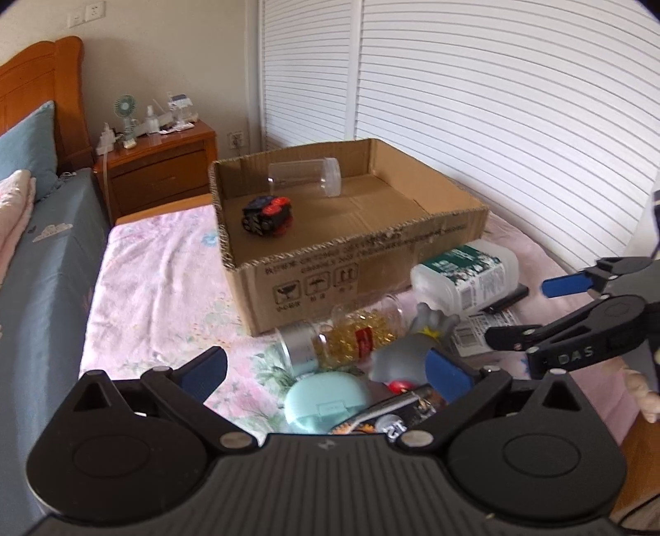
The distance from the camera to the capsule bottle seen at (350, 334) is 21.4 centimetres.
The range from the camera to the mint case seen at (325, 402) is 18.9 centimetres.
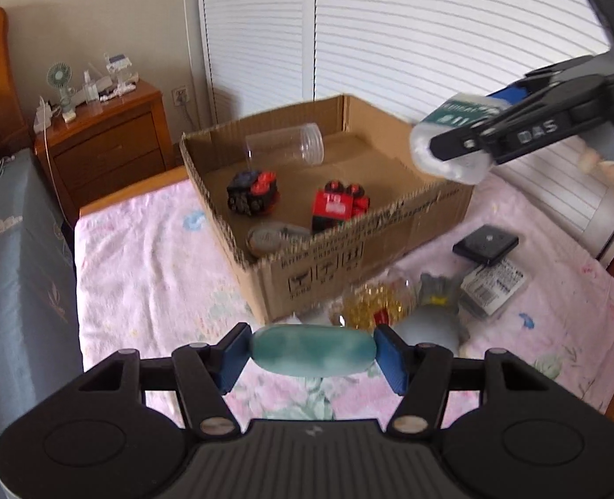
The distance from the camera to the teal case seen at (312, 349) is 13.1 centimetres.
The range from the camera to point (376, 409) is 21.7 centimetres.
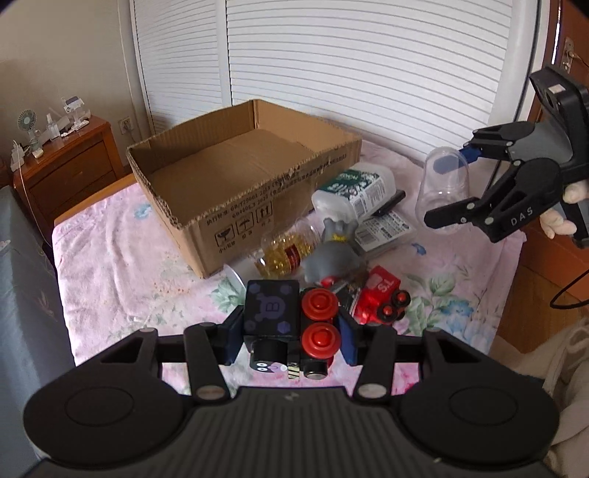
The distance from the camera to the wooden nightstand seen at (63, 169) is 75.5 centimetres.
The range from the camera to the black toy train car seen at (285, 316) is 13.3 centimetres.
